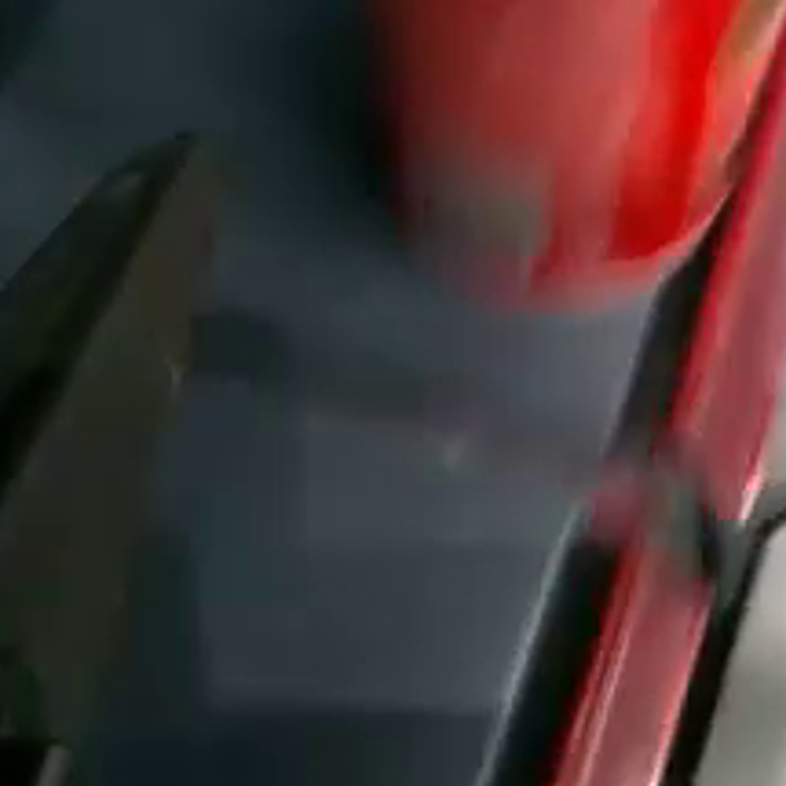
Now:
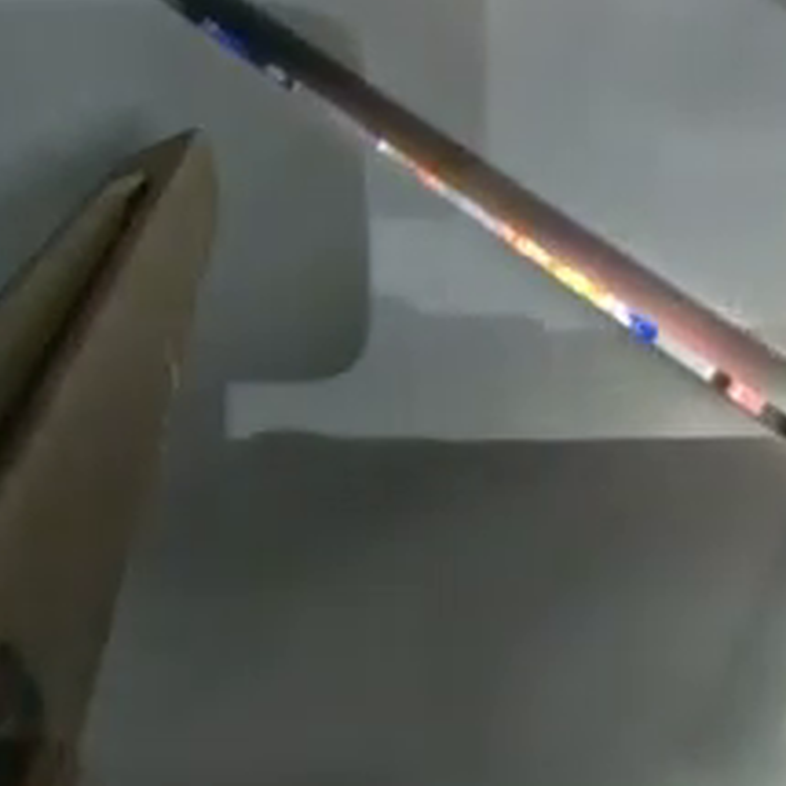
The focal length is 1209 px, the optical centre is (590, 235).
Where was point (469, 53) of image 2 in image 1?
hidden
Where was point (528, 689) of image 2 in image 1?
[233, 607]
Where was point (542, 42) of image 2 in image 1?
hidden
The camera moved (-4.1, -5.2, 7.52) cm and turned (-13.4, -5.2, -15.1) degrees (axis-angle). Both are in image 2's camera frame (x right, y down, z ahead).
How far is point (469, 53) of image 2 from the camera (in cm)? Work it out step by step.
Same point in image 1: hidden, so can't triangulate
Estimated depth ≈ 14.9 cm
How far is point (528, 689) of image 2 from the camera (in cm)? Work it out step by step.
Same point in image 1: (233, 607)
Lens distortion: small
Corrected for the turn = (233, 607) rotated by (13.4, 5.2, 15.1) degrees = (315, 227)
Shift in y = 227 - 689 = -462 px
Pixels from centre = 227 - 235 = -8 px
Depth = (focal length * move down - pixels from centre * move ahead) / shift = (1209 * (-5.2) - (-8) * 7.52) / (-462) = (-6286.8 - (-60.16)) / (-462) = -6226.64 / (-462) = 13.5 cm
